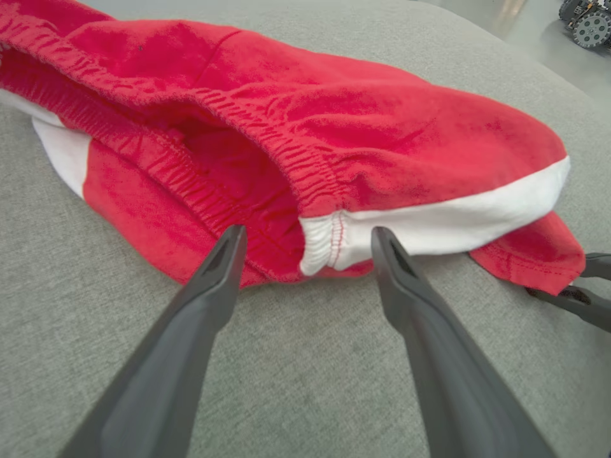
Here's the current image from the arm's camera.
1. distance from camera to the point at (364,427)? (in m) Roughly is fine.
0.12 m
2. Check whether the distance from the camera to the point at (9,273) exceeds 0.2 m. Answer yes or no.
no
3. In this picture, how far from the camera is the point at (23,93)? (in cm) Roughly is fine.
14 cm
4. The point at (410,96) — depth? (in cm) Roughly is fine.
13 cm
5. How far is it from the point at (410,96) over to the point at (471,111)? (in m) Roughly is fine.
0.03 m
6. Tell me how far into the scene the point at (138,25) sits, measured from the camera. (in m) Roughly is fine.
0.14 m
